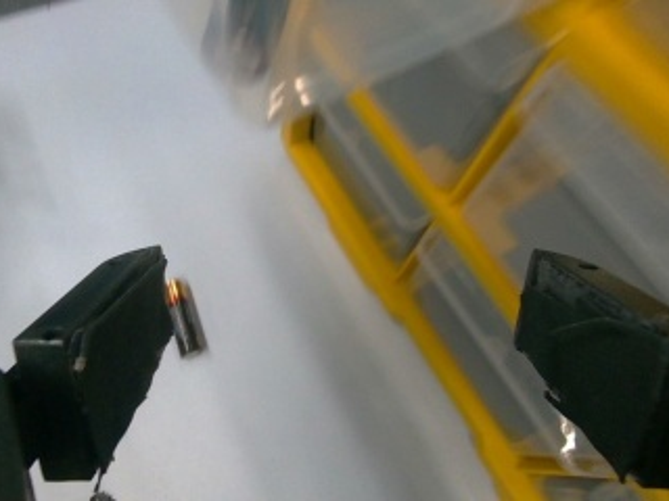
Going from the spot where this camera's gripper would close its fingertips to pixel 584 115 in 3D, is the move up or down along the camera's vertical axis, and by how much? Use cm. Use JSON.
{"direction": "up", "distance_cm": 4.2}

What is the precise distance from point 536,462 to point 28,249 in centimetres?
33.3

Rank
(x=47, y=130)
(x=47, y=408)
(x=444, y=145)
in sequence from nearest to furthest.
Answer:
(x=47, y=408) < (x=444, y=145) < (x=47, y=130)

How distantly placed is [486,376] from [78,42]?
0.409 metres

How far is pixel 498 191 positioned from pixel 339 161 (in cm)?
14.0

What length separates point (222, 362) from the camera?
281mm

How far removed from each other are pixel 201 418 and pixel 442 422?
0.145 meters

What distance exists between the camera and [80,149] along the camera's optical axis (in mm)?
330

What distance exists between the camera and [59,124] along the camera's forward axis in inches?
13.25

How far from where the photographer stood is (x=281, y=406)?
0.274 meters

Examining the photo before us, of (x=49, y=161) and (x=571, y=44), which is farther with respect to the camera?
(x=49, y=161)

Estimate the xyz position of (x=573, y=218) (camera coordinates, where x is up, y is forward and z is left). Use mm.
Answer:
(10, 147, -74)

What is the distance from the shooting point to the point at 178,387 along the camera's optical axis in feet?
0.889

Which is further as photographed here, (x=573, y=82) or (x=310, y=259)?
(x=310, y=259)

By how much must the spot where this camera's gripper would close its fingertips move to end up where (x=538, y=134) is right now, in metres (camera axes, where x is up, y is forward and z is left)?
(0.040, 0.022, -0.059)

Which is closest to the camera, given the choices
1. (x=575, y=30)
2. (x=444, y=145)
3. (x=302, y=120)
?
(x=575, y=30)

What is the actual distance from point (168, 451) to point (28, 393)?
224mm

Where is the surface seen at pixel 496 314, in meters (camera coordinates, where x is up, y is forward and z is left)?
(-0.027, 0.200, -0.069)

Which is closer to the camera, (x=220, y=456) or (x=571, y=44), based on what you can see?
(x=571, y=44)

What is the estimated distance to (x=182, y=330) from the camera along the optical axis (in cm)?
28.2

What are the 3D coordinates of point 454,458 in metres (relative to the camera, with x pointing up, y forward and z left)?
(-0.123, 0.275, -0.070)

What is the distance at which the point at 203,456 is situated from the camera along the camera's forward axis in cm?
25.7

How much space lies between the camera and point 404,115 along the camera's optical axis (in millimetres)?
205

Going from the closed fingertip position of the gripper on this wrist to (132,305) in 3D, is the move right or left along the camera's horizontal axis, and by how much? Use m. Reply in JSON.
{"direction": "left", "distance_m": 0.035}

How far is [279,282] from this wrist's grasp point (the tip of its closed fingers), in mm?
198

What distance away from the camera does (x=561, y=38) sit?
121mm

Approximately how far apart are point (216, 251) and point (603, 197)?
0.240 meters
